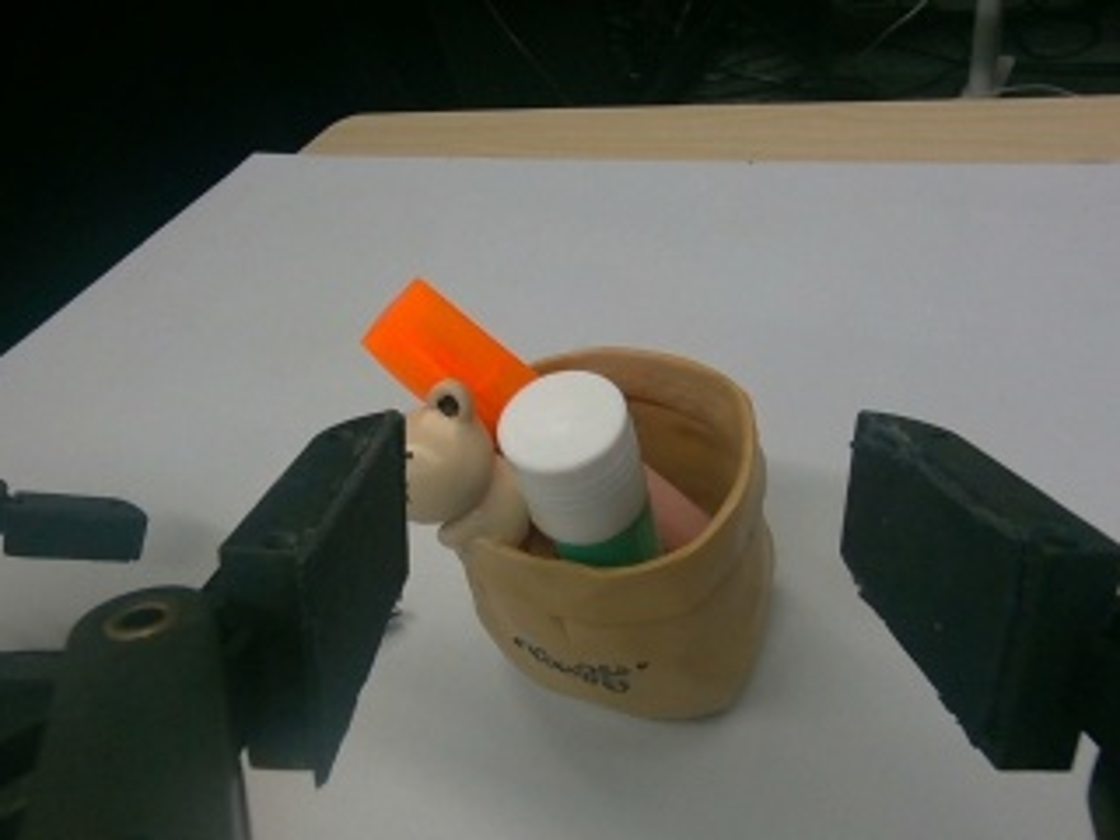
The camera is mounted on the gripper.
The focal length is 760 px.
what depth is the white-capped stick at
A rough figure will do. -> 14cm from the camera.
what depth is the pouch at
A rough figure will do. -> 15cm from the camera.
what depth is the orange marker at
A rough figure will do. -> 17cm from the camera.
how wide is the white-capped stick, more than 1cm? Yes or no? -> yes
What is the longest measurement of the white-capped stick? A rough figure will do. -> It comes to about 4cm.
